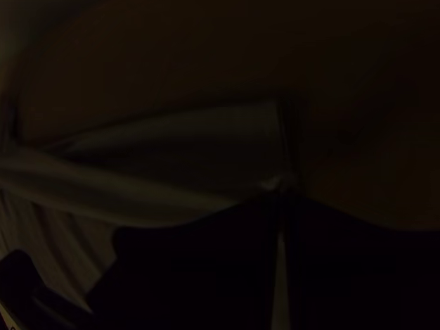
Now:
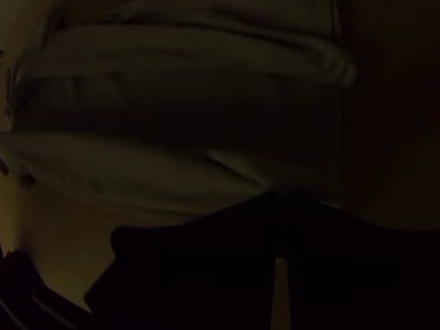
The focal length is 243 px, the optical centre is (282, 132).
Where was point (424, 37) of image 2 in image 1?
[399, 196]
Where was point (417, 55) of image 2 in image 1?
[387, 222]
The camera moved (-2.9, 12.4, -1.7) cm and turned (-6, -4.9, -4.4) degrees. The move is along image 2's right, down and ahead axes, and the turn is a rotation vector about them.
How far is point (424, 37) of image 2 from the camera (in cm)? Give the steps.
Same point in image 1: (399, 196)
Lens distortion: too large to triangulate
Depth ≈ 17.8 cm
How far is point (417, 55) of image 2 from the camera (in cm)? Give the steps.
Same point in image 1: (387, 222)
Lens distortion: too large to triangulate
Depth ≈ 17.7 cm
